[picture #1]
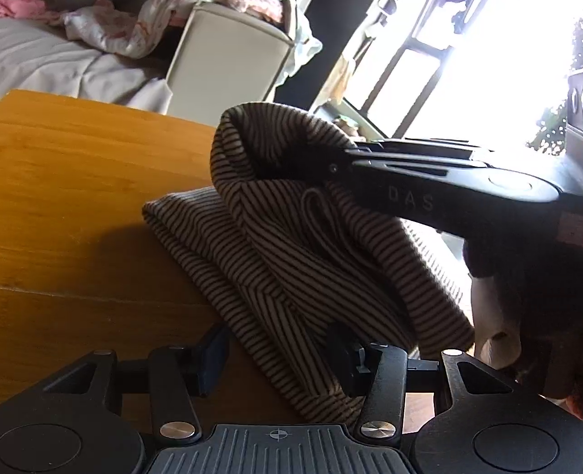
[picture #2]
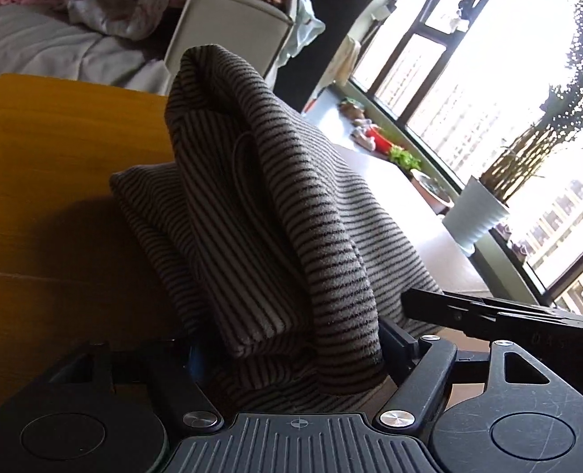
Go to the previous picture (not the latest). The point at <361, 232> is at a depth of 14.8 cm.
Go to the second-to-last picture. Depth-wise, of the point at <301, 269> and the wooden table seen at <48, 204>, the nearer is the point at <301, 269>.
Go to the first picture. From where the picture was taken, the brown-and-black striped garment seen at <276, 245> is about 15.9 cm away.
